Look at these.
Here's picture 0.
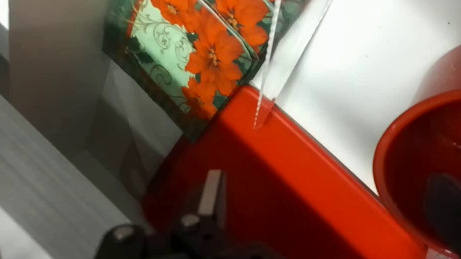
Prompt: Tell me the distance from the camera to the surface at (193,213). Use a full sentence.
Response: The surface at (193,213) lies at roughly 12.0 cm from the camera.

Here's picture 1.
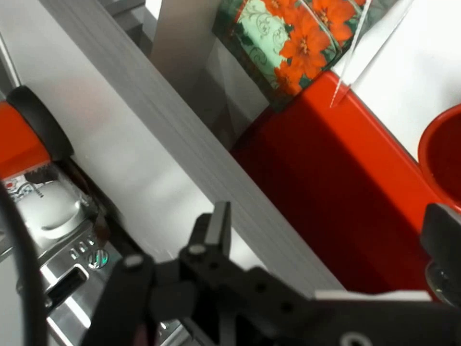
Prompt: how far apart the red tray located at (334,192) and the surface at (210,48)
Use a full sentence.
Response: Taking depth into account, the red tray located at (334,192) and the surface at (210,48) are 23.8 cm apart.

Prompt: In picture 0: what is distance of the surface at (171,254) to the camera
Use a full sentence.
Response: The surface at (171,254) has a depth from the camera of 11.0 cm.

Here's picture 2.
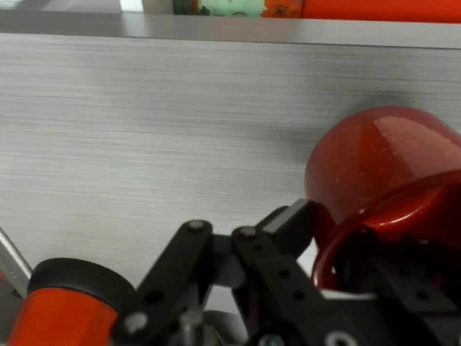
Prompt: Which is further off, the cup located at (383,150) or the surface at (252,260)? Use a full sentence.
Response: In terms of distance to the camera, between the cup located at (383,150) and the surface at (252,260) the larger belongs to the cup located at (383,150).

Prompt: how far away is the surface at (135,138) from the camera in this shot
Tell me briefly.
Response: The surface at (135,138) sits 25.7 cm from the camera.

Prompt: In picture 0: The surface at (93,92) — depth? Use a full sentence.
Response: The camera sees the surface at (93,92) at a depth of 39.1 cm.

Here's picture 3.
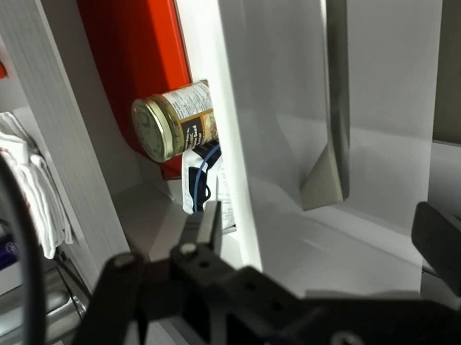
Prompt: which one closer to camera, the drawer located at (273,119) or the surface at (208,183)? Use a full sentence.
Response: Of the drawer located at (273,119) and the surface at (208,183), the shallower in depth is the drawer located at (273,119).

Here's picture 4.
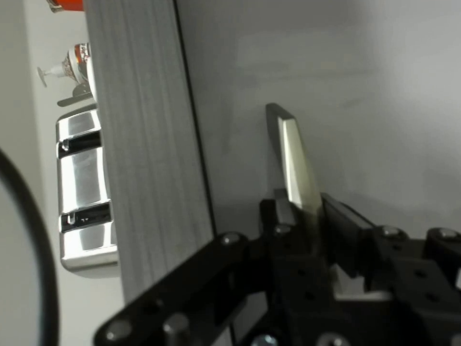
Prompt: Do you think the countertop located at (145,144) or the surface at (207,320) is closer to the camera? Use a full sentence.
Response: Of the countertop located at (145,144) and the surface at (207,320), nearest the camera position is the surface at (207,320).

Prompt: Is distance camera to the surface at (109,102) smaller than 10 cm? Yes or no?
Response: no

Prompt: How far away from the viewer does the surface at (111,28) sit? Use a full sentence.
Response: The camera is separated from the surface at (111,28) by 15.0 cm.

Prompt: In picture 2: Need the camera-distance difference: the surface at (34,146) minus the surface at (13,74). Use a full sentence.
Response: From the camera, the surface at (34,146) is more distant than the surface at (13,74) by 4.4 cm.

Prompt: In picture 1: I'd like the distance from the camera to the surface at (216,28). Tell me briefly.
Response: The depth of the surface at (216,28) is 39.4 cm.

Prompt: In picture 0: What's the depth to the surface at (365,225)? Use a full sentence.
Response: The camera is separated from the surface at (365,225) by 29.0 cm.

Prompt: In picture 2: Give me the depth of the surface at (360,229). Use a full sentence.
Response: The range from the camera to the surface at (360,229) is 12.5 cm.

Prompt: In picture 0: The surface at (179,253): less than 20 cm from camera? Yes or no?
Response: yes

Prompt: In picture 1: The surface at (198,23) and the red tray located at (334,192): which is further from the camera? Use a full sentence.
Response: Of the two, the surface at (198,23) and the red tray located at (334,192), the farther is the red tray located at (334,192).

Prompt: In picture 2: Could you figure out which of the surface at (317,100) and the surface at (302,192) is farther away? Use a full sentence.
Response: In terms of distance to the camera, between the surface at (317,100) and the surface at (302,192) the larger belongs to the surface at (302,192).

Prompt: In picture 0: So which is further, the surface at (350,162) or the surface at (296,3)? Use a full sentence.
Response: When the surface at (350,162) and the surface at (296,3) are compared by camera distance, the farther is the surface at (350,162).

